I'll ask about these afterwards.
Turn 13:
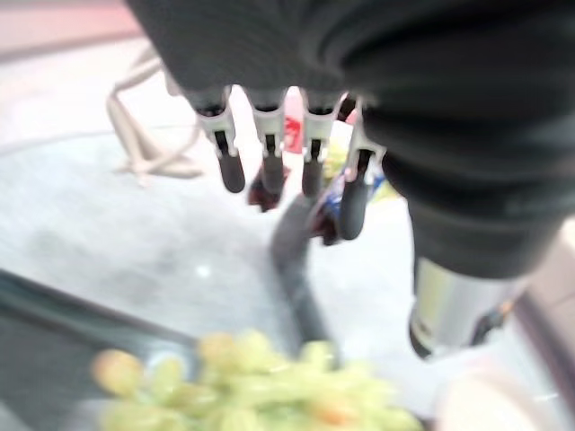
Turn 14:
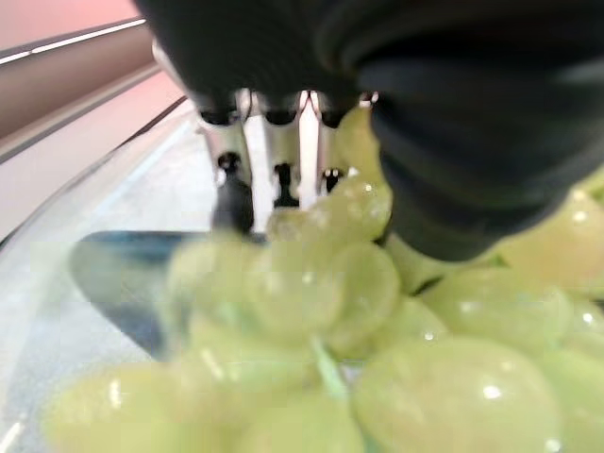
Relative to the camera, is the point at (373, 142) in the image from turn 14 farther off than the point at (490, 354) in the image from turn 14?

yep

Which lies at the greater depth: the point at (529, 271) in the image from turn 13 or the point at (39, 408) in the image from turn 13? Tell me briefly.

It would be the point at (39, 408) in the image from turn 13.

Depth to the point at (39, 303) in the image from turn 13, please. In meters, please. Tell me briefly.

About 0.228 m from the camera.

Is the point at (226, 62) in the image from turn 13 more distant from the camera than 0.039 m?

yep

